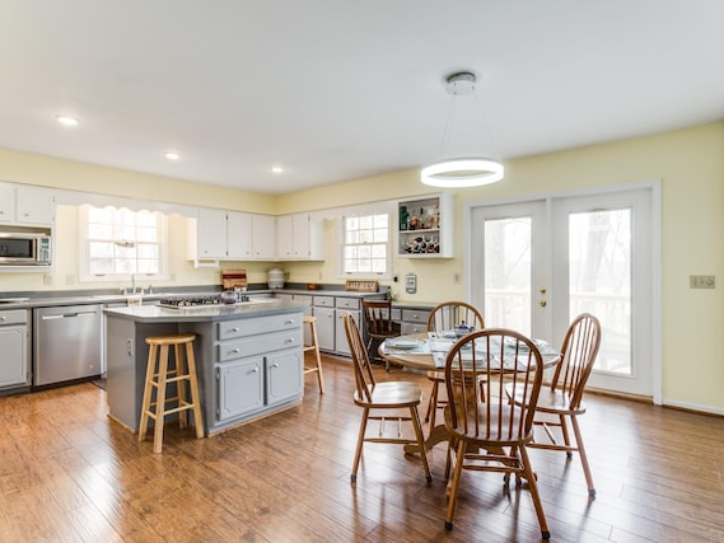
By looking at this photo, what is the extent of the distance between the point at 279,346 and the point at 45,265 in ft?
9.42

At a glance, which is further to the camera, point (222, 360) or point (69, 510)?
point (222, 360)

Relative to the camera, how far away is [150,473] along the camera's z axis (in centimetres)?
256

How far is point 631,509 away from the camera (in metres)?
2.20

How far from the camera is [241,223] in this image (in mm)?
6327

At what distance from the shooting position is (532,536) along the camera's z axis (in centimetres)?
199

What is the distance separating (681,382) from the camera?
3668mm

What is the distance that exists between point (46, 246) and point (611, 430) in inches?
215

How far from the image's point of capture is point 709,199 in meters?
3.52

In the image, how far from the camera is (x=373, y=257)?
5.92m

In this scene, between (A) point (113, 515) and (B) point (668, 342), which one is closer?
(A) point (113, 515)

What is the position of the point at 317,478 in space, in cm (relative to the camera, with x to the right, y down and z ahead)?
(-26, 120, 250)

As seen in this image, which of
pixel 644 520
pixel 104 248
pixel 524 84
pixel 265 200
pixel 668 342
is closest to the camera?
pixel 644 520

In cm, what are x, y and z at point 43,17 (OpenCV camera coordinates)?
(-159, -127, 216)

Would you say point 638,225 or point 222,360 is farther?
point 638,225

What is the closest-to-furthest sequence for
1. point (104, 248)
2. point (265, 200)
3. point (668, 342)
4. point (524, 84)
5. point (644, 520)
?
point (644, 520), point (524, 84), point (668, 342), point (104, 248), point (265, 200)

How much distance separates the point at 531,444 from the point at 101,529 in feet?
6.93

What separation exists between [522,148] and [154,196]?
431 centimetres

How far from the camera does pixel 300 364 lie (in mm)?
3755

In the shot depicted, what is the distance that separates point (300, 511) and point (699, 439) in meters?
2.80

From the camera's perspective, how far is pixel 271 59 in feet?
8.40

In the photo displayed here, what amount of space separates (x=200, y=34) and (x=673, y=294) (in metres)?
4.06

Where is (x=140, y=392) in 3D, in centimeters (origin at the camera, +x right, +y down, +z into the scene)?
(-161, 88, 315)
